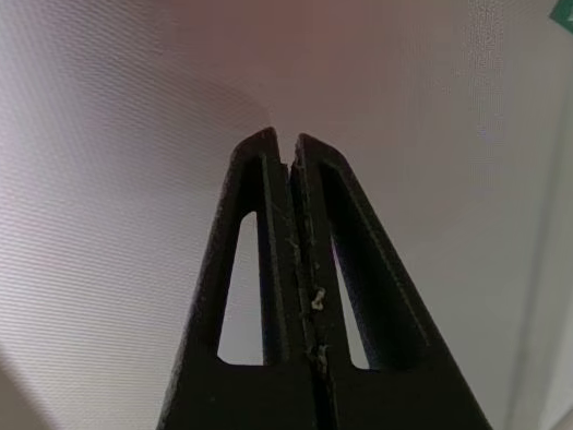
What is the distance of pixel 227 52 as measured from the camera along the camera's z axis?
0.464 meters

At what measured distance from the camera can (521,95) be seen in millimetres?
494

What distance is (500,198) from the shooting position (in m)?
0.576

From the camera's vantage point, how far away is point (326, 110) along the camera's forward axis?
49.5cm

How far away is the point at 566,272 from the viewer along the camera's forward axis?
64.4 centimetres

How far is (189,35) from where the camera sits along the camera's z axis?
452 millimetres

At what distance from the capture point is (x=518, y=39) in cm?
46.1
